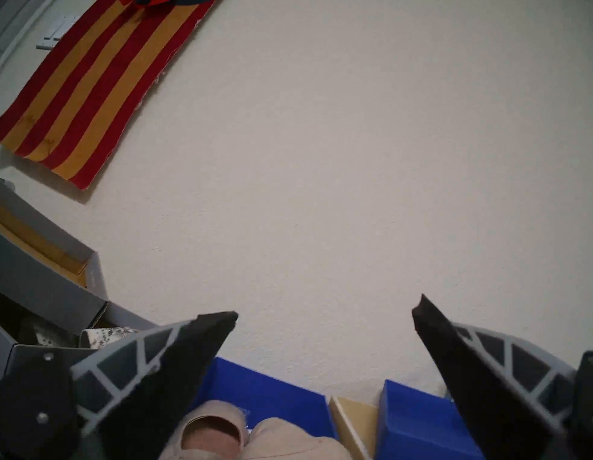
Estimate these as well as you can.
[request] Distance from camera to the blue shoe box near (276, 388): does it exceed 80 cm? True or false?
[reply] False
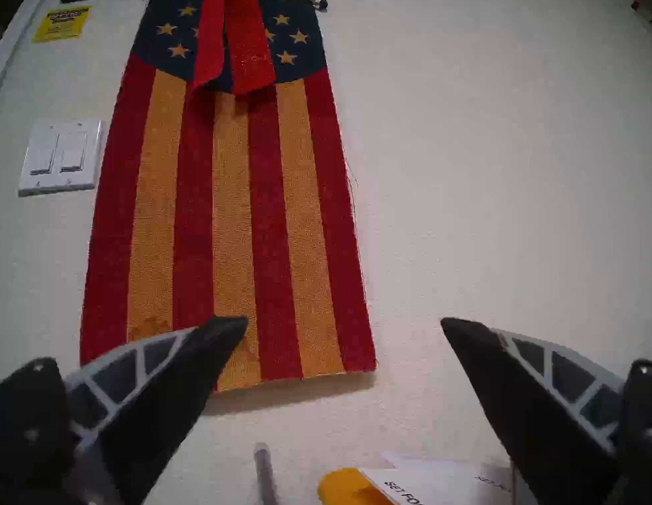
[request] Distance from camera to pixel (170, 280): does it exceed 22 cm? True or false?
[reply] True
